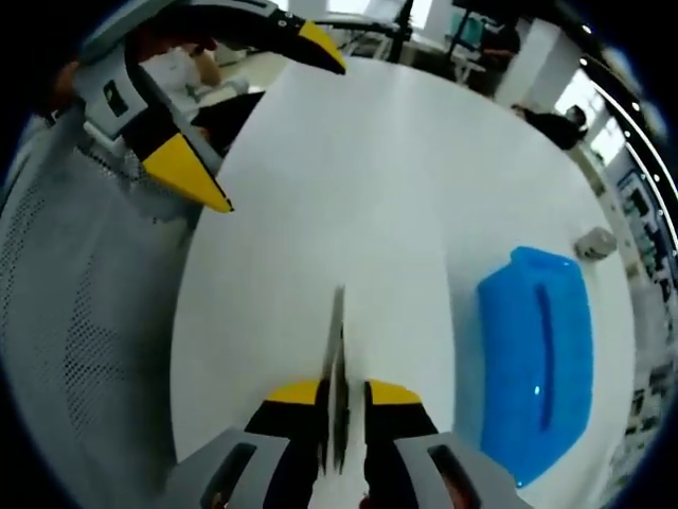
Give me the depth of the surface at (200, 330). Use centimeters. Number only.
12.4
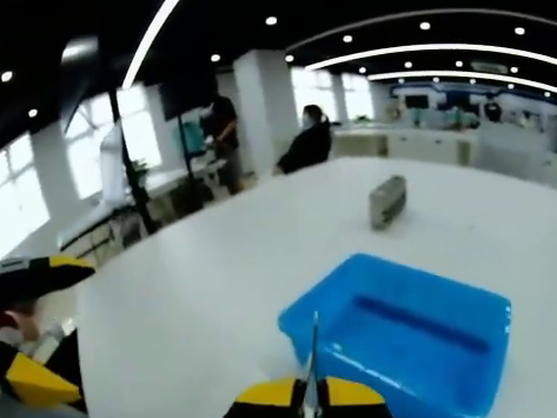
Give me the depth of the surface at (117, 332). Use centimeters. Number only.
27.8
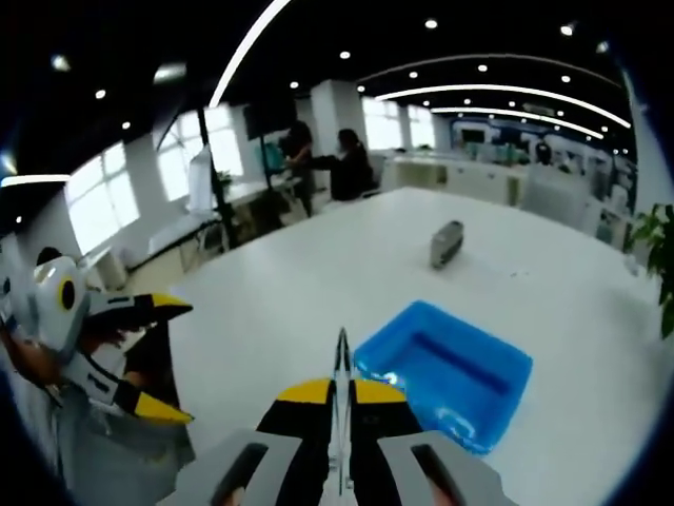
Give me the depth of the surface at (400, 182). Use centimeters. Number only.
297.6
